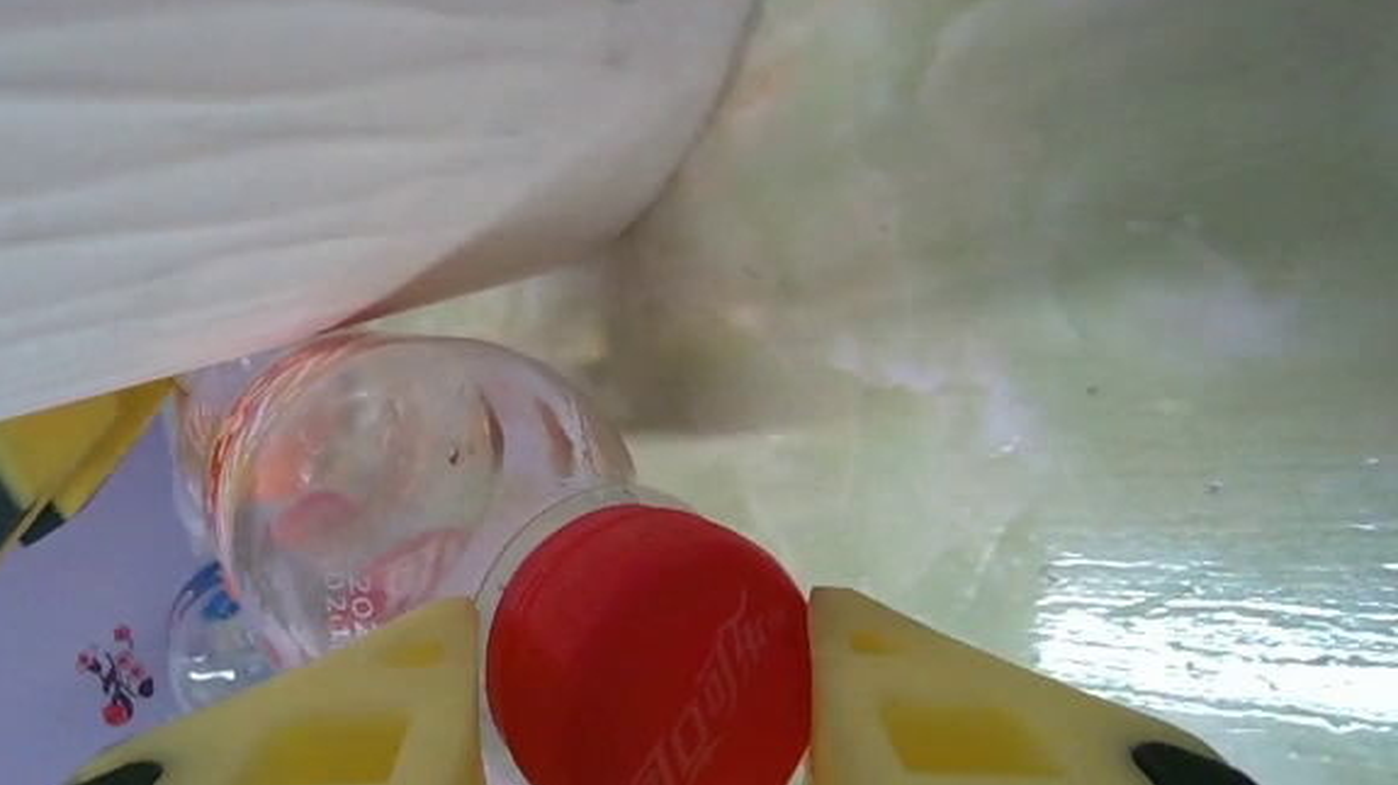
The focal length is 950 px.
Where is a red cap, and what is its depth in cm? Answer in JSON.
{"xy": [650, 633], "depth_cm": 7.9}
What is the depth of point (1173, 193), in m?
0.12
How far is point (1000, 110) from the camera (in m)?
0.13
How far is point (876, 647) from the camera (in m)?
0.08
